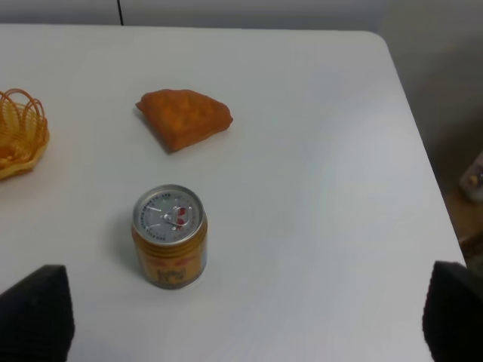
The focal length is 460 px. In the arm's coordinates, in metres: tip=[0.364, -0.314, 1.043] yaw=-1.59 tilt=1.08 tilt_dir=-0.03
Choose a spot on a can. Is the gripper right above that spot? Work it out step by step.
Can: pixel (170, 236)
Spot straight below the gripper: below the image
Gap right in the image ≈ -0.046 m
Gap up in the image ≈ 0.150 m
Image right, in the arm's axes = (cos(yaw), sin(yaw)) = (cos(-1.59), sin(-1.59)) = (-0.019, -1.000)
Image up, in the arm's axes = (-sin(yaw), cos(yaw)) = (1.000, -0.019)
Move = gap right * image right + gap up * image up = -0.046 * (-0.019, -1.000) + 0.150 * (1.000, -0.019) = (0.151, 0.043) m
Target = tip + move = (0.364, -0.314) + (0.151, 0.043) = (0.515, -0.271) m
Length of the move = sqrt(0.151^2 + 0.043^2) = 0.157 m
Lined up (within 0.02 m)? 0.157 >= 0.02, so no
